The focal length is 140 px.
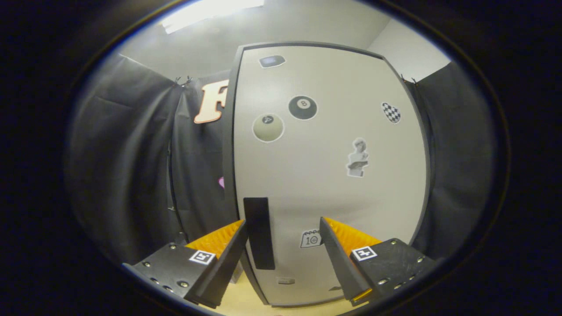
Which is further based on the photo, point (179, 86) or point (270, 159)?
point (179, 86)

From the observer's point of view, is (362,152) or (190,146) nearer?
(362,152)

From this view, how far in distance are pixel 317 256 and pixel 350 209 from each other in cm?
10.4

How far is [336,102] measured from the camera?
0.644 feet

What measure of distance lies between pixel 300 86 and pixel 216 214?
27.31 inches

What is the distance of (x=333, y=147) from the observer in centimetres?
19.1

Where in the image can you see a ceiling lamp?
(211, 13)

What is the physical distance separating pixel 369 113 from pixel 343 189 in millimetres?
152

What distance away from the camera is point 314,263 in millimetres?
179

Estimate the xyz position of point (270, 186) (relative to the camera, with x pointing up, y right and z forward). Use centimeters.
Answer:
(-3.3, -1.9, 18.2)

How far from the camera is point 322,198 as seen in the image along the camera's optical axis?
0.609ft

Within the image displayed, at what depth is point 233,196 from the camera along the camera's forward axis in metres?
0.18

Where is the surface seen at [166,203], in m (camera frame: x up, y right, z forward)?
(-0.241, -0.630, 0.542)

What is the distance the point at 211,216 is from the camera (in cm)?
60.2

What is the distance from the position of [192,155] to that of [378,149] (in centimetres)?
75.3

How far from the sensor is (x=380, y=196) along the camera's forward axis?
0.19 m

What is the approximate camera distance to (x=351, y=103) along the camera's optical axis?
0.650ft

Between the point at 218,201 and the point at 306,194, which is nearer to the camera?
the point at 306,194
